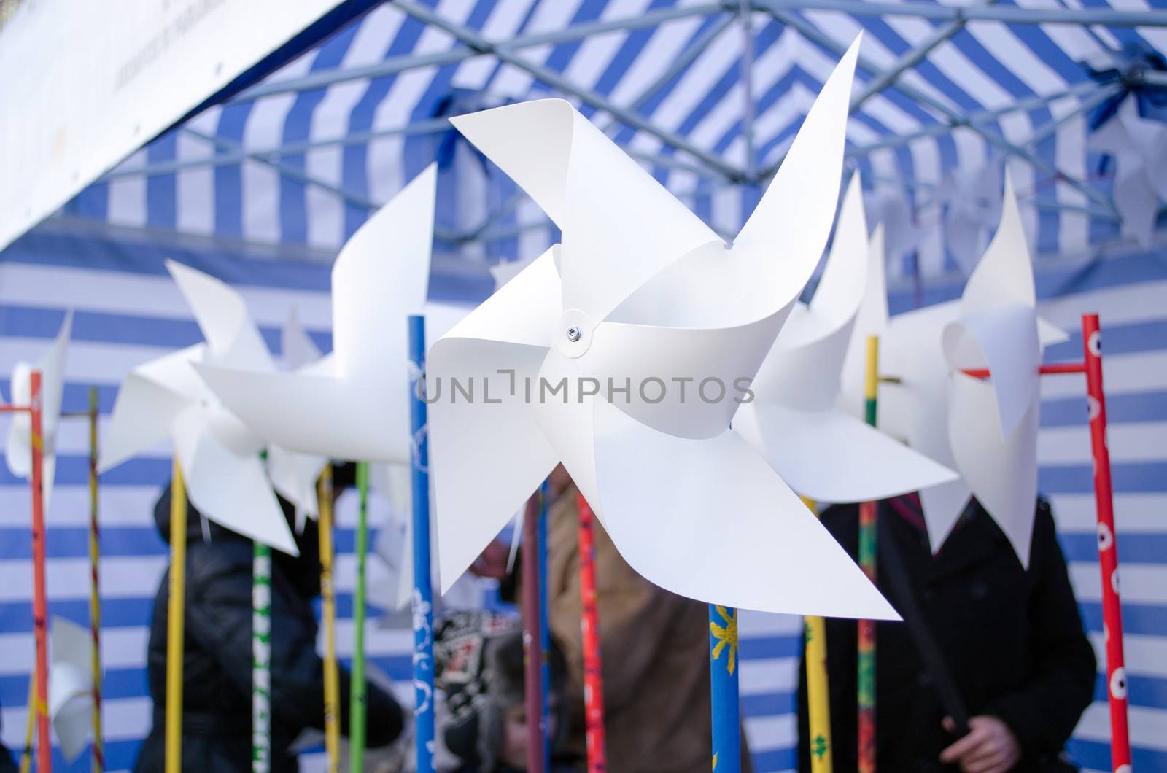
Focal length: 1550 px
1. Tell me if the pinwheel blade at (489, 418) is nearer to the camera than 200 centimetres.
yes
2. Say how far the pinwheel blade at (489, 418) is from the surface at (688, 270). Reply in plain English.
The actual distance between the pinwheel blade at (489, 418) and the surface at (688, 270) is close to 160 millimetres.
